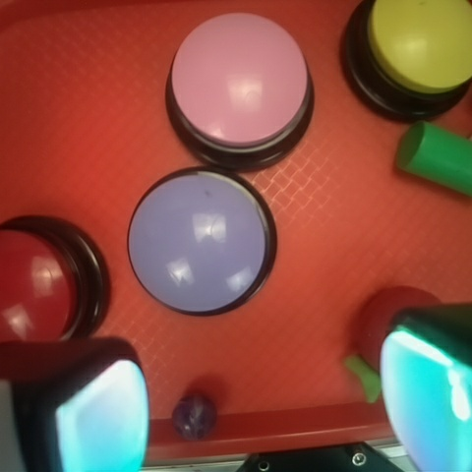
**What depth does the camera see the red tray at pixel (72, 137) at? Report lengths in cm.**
19.2 cm from the camera.

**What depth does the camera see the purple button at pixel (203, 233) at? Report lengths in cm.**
16.3 cm from the camera.

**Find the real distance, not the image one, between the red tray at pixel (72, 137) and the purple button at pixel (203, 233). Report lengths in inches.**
Looks like 4.3 in.

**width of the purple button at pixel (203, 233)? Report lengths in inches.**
3.0 in wide.

